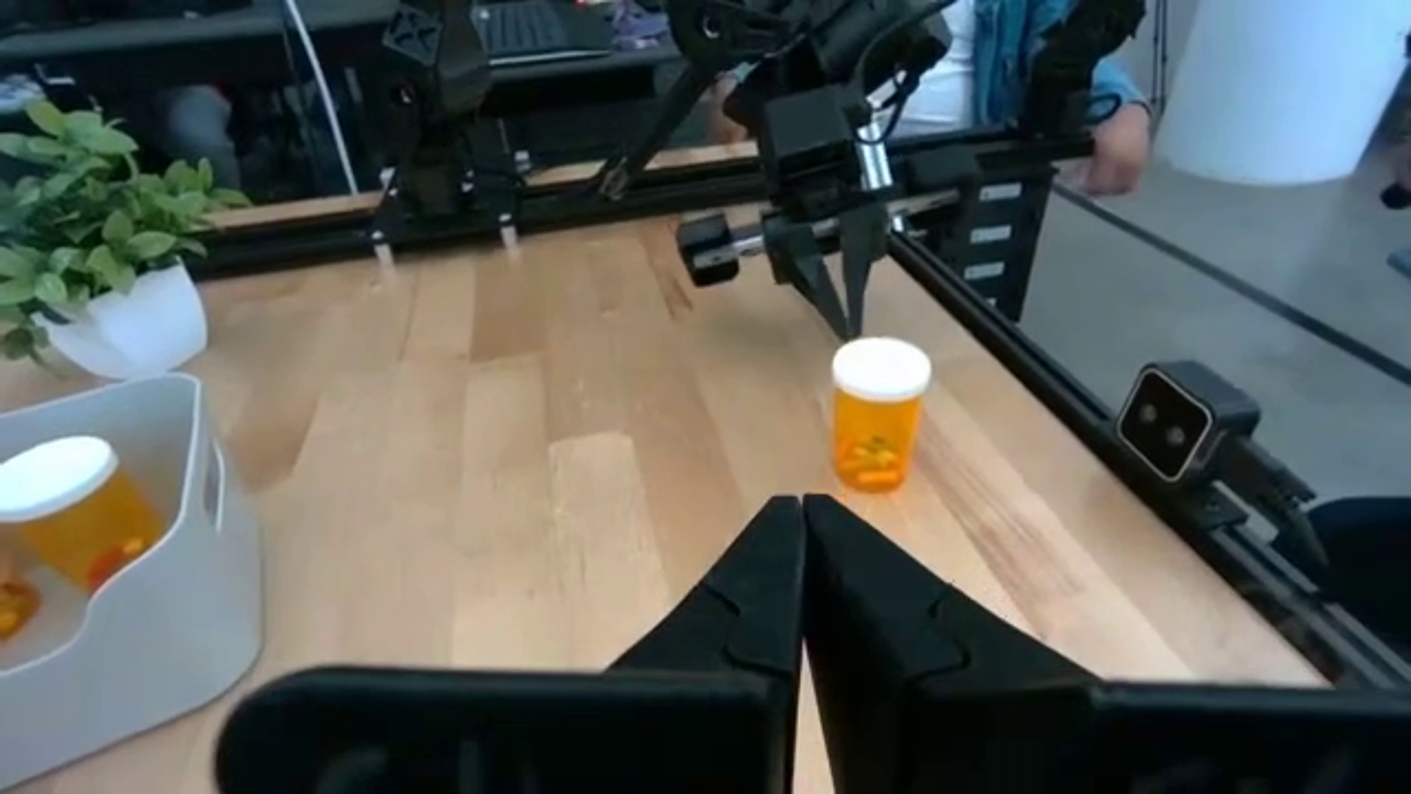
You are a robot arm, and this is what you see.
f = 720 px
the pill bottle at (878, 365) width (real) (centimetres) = 4.0
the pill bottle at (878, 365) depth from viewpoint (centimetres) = 33.7
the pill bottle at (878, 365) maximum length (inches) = 3.0
